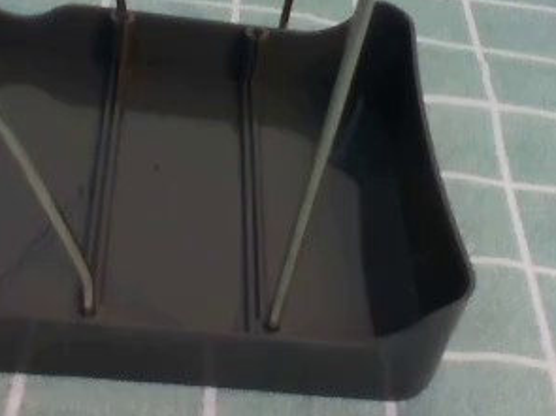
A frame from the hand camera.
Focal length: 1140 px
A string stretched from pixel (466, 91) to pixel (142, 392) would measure 8 inches.
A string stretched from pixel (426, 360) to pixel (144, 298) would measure 3 inches.
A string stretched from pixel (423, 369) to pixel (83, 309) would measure 4 inches.
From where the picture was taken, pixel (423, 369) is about 13 inches away.
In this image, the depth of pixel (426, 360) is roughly 13 inches.
